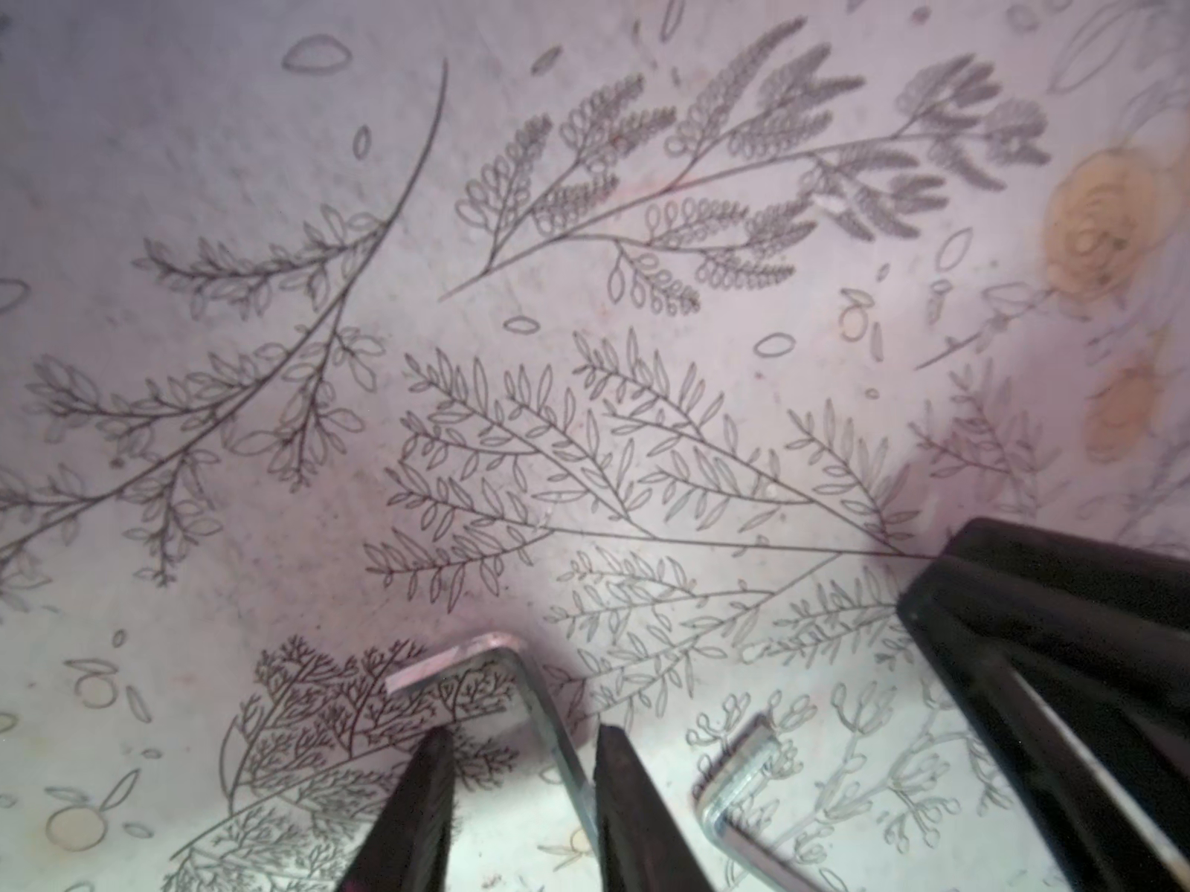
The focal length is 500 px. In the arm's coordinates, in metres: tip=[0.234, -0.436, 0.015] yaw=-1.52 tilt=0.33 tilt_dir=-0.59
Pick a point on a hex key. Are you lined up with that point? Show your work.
Hex key: at (451, 662)
Spot straight below the gripper: (517, 736)
Offset right in the picture ≈ -0.012 m
Offset up in the picture ≈ 0.017 m
Picture right, in the arm's axes = (cos(yaw), sin(yaw)) = (cos(-1.52), sin(-1.52)) = (0.051, -0.999)
Picture up, in the arm's axes = (-sin(yaw), cos(yaw)) = (0.999, 0.051)
Move = offset right · picture right + offset up · picture up = -0.012 · (0.051, -0.999) + 0.017 · (0.999, 0.051) = (0.016, 0.013) m
New position = tip + move = (0.234, -0.436) + (0.016, 0.013) = (0.250, -0.423) m
Length of the move = √(0.016² + 0.013²) = 0.021 m
Lined up (within 0.02 m)? 0.021 ≥ 0.02, so no
